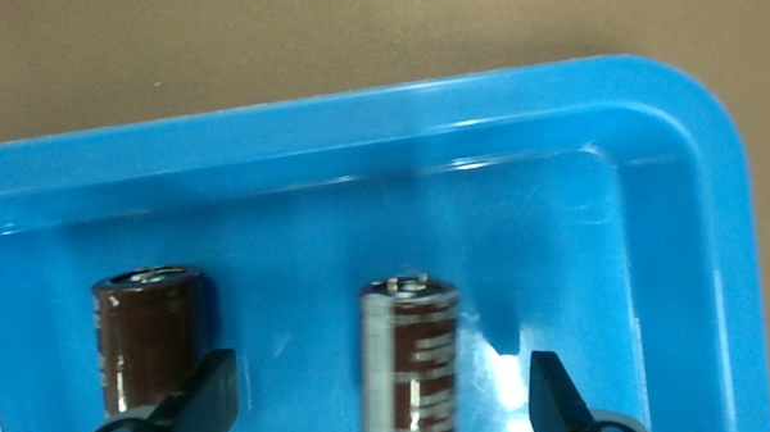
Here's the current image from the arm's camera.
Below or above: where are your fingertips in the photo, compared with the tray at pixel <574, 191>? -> Below.
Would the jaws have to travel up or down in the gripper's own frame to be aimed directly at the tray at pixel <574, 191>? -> Up.
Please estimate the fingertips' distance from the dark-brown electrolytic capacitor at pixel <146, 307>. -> 7.6 cm.
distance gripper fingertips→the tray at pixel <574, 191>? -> 8.8 cm.
